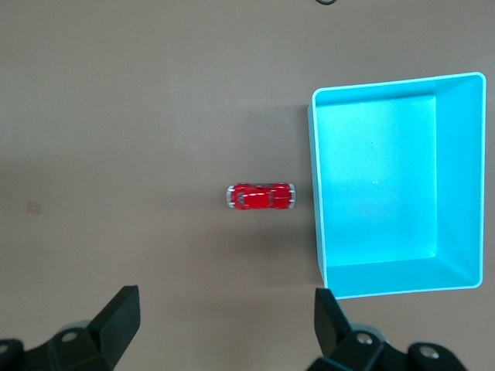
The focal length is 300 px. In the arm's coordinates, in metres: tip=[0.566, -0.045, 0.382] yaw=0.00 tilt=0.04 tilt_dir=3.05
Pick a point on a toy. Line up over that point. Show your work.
Toy: at (244, 196)
Going straight down, the gripper lands at: (249, 198)
Gap right in the image: about -0.008 m
Gap up in the image: about 0.003 m
Image right, in the arm's axes = (cos(yaw), sin(yaw)) = (cos(0.00), sin(0.00)) = (1.000, 0.000)
Image up, in the arm's axes = (-sin(yaw), cos(yaw)) = (0.000, 1.000)
Move = gap right * image right + gap up * image up = -0.008 * (1.000, 0.000) + 0.003 * (0.000, 1.000) = (-0.008, 0.003) m
New position = tip + move = (0.566, -0.045) + (-0.008, 0.003) = (0.558, -0.042) m
Distance to move = sqrt((-0.008)^2 + 0.003^2) = 0.009 m
Lined up before moving (within 0.02 m)? 0.009 < 0.02, so yes
